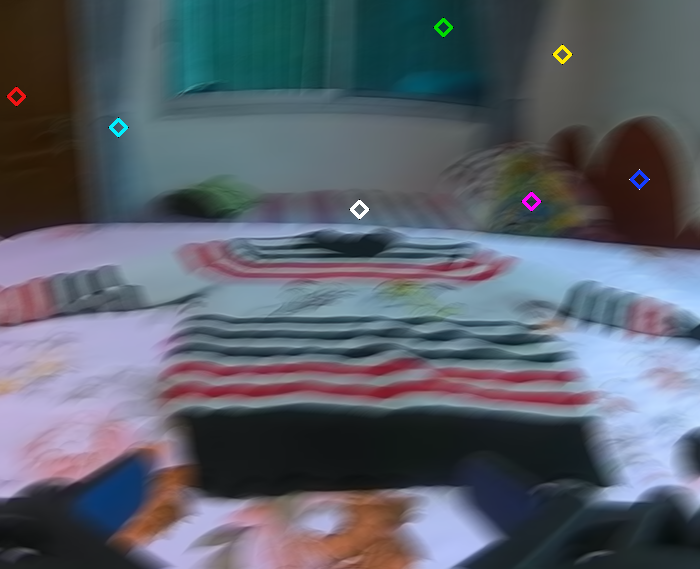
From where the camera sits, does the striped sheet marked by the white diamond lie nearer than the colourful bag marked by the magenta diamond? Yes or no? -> no
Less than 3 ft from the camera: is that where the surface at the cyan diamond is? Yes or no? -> no
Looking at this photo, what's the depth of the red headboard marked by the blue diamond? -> 5.1 ft
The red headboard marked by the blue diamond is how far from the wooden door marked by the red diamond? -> 8.9 ft
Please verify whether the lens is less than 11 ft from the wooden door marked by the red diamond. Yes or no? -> yes
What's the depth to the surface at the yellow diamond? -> 6.7 ft
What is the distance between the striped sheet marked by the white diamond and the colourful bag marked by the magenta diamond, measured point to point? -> 2.3 ft
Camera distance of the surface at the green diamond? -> 6.7 ft
